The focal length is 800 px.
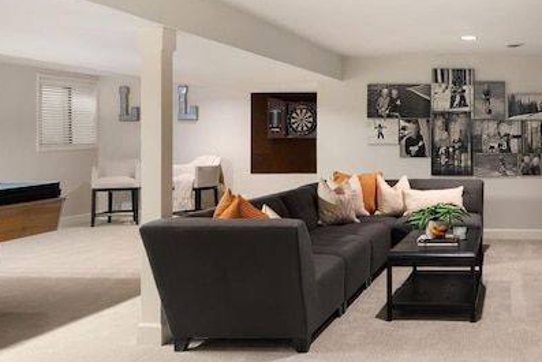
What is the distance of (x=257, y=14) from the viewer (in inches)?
243

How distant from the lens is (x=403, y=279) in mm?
6887

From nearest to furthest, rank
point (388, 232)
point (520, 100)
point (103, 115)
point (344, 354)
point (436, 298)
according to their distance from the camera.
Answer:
point (344, 354), point (436, 298), point (388, 232), point (520, 100), point (103, 115)

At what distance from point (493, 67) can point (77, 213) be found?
5948 millimetres

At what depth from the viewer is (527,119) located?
923cm

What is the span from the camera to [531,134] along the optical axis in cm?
922

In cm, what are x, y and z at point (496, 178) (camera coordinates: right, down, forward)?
(266, -3, 933)

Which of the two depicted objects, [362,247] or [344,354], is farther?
[362,247]

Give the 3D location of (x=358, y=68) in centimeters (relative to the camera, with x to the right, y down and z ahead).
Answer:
(106, -135, 967)

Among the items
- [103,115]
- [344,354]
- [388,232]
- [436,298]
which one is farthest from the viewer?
[103,115]

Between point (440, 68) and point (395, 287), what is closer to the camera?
point (395, 287)

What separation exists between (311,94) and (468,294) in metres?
6.72

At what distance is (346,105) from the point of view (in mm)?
9750

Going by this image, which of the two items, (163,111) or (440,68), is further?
(440,68)

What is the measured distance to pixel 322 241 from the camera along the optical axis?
6222mm

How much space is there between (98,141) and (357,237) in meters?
6.51

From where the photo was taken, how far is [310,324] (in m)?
4.59

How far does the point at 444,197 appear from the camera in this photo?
830cm

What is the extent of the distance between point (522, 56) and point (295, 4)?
4.43 meters

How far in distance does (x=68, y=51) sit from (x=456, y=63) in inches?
190

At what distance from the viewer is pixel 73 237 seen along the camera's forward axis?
32.1 feet

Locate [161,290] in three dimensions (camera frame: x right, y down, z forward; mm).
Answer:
(-623, 625, 4632)

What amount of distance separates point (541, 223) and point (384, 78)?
2528 millimetres
